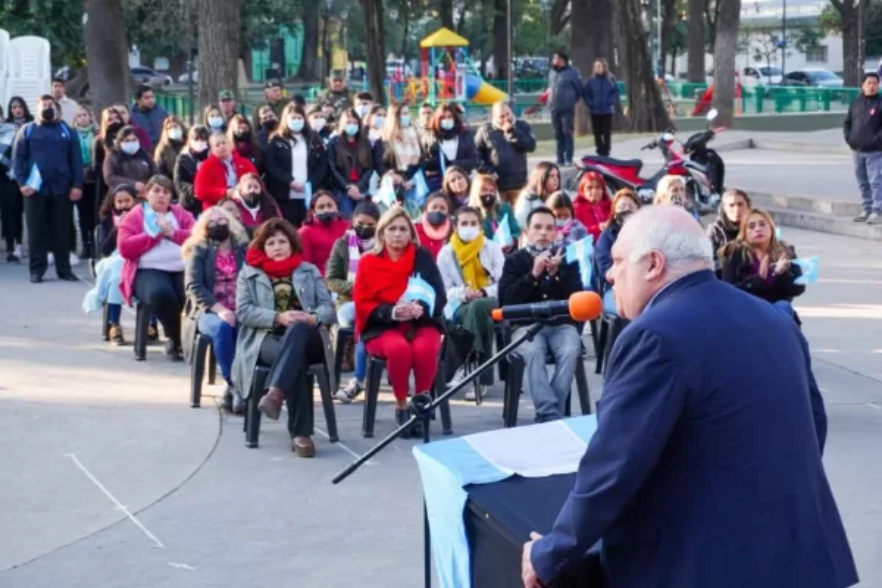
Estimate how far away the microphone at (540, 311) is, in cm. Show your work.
Edge pixels: (495, 321), (601, 301)
Physical size across the view ≈ 33.0 cm
Apparent size = √((601 − 495)² + (321 − 301)²) = 108 px
Focal length ≈ 1530 px
Depth = focal length × physical size ÷ apparent size = 1530 × 33.0 ÷ 108 = 467.5 cm
